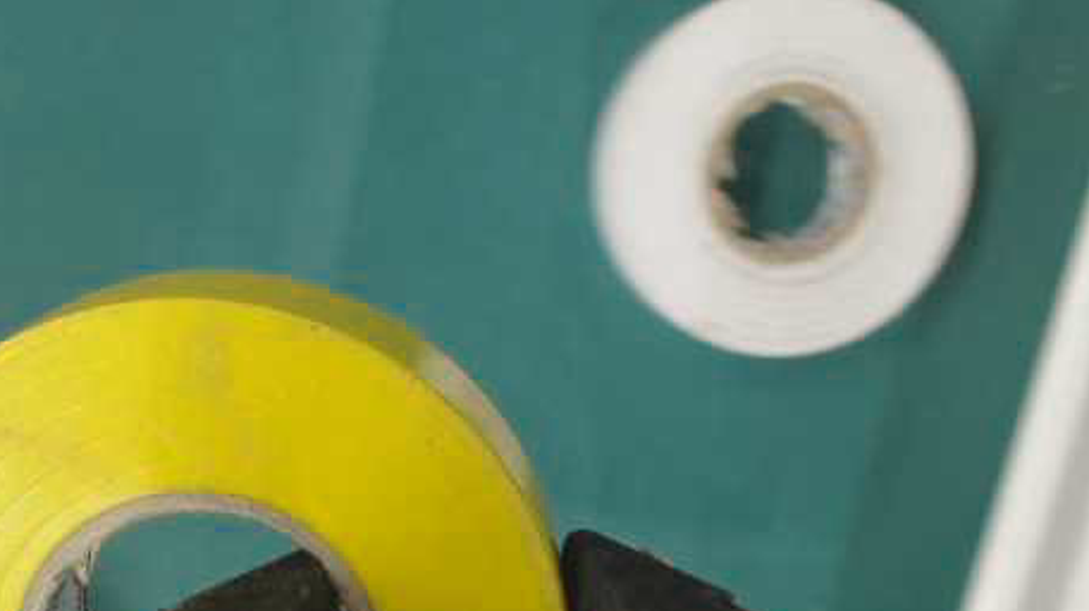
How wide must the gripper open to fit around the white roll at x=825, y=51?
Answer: Roughly 7.7 cm
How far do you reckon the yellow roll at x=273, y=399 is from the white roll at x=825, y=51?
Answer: Roughly 21.4 cm
